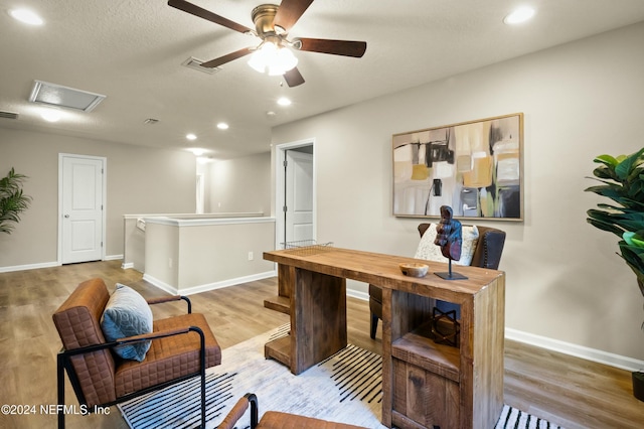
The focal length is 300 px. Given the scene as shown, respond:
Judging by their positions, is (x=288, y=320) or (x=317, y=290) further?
(x=288, y=320)

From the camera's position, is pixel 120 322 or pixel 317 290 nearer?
pixel 120 322

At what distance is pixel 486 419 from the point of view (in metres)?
1.47

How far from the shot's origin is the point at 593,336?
7.66 ft

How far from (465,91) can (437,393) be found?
268 cm

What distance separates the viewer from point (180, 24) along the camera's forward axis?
7.20 ft

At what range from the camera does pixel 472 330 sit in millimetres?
1290

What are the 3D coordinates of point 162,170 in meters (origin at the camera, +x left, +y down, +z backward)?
(3.76, -1.03, -7.16)

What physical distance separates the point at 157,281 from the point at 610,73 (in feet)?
17.9

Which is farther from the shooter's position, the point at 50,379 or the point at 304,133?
the point at 304,133

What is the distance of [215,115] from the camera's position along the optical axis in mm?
4438

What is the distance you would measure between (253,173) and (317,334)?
6374mm

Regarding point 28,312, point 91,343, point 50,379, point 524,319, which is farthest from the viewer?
point 28,312

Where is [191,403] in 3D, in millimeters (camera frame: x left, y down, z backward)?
(776, 1124, -1811)

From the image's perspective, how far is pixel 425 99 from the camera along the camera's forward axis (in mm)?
3229

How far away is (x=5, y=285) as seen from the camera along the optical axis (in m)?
4.41

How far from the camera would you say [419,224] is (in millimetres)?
3273

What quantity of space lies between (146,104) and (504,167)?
166 inches

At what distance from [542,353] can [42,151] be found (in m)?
7.93

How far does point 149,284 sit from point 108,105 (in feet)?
8.31

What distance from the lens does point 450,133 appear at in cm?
300

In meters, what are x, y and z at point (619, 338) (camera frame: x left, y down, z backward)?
(-2.19, 0.92, -2.24)

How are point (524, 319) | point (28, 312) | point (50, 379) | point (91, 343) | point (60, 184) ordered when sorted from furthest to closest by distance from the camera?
1. point (60, 184)
2. point (28, 312)
3. point (524, 319)
4. point (50, 379)
5. point (91, 343)
